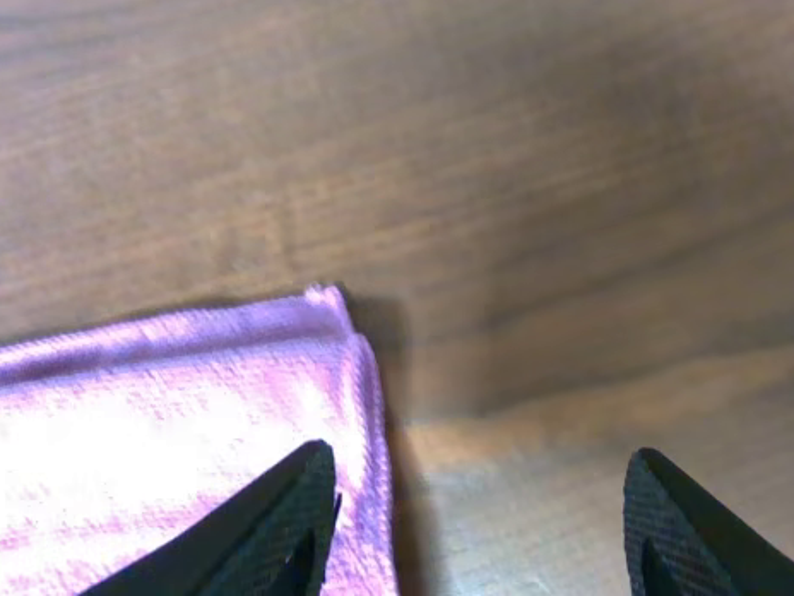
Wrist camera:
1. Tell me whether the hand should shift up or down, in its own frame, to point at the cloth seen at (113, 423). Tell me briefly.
It's down in the gripper's frame.
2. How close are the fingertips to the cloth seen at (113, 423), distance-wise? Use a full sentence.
The distance separating the cloth from the fingertips is 0.131 meters.
